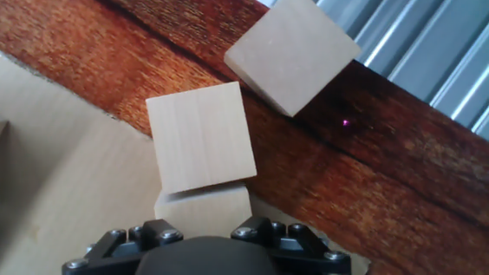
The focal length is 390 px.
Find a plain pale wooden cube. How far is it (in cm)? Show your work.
Location: (295, 49)
Edge pixels: (258, 20), (323, 86)
Apparent size = sqrt((323 - 258)^2 + (86 - 20)^2) = 93 px
Real size ≈ 5.7 cm
Depth = focal length * real size / apparent size = 390 * 5.7 / 93 = 23.9 cm
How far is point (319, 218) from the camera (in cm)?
30.6
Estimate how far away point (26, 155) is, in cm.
29.7
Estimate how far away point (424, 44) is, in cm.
30.2
